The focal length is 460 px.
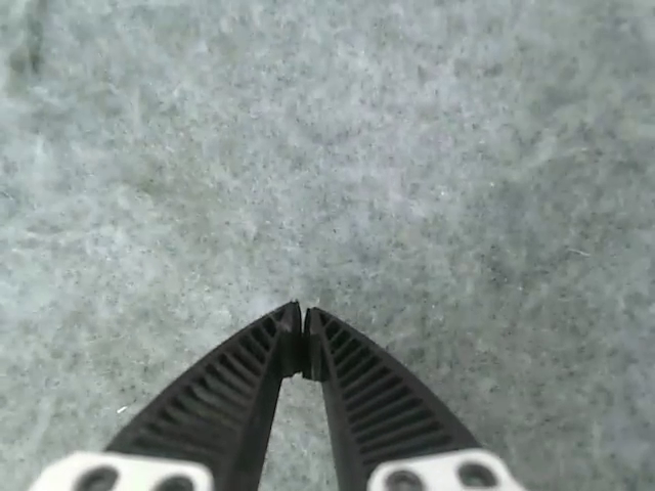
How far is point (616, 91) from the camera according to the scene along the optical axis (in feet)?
0.461

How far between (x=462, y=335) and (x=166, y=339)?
3.47 inches

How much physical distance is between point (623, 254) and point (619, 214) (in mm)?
12

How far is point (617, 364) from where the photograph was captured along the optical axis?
13.0 cm

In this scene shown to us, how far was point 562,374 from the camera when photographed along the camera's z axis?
0.428 ft

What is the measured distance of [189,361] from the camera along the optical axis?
5.46 inches

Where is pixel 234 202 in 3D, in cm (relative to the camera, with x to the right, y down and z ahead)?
(-3.2, -1.4, 14.4)

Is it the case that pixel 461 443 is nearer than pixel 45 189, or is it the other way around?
pixel 461 443

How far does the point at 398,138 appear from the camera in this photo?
144 mm

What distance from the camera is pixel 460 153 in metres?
0.142

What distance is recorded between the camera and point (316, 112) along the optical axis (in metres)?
0.147

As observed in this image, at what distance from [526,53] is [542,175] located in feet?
0.129

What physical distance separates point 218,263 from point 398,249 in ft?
0.182

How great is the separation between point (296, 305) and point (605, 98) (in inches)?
4.41

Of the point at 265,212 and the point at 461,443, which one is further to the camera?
the point at 265,212

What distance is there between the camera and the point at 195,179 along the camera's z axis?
0.479ft

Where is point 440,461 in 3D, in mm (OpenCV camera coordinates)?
(17, 35, 75)

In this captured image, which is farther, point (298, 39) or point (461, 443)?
point (298, 39)

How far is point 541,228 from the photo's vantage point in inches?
5.40

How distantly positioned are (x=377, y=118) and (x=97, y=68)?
3.68 inches

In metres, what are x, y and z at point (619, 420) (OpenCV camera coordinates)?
(0.078, 0.049, 0.128)
